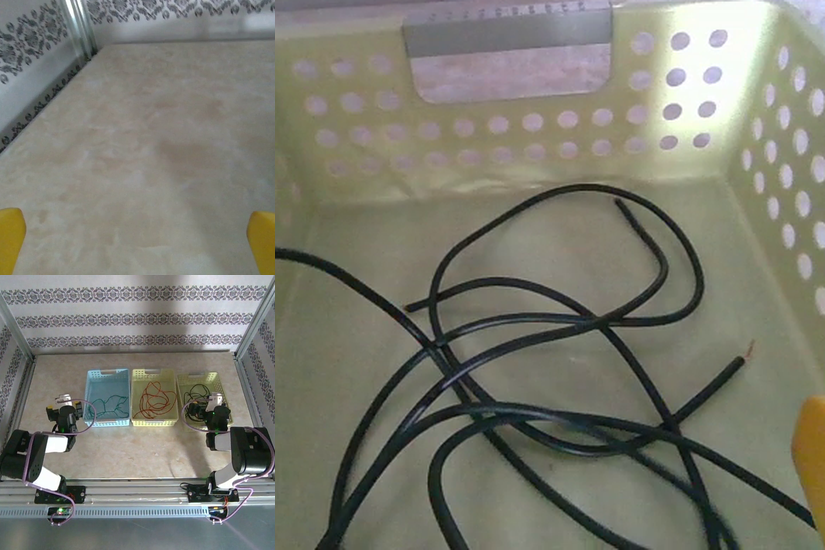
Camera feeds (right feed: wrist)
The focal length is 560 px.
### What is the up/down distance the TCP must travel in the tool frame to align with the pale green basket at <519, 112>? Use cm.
up by 1.1

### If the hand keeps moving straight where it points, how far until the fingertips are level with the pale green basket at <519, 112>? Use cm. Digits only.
15.6

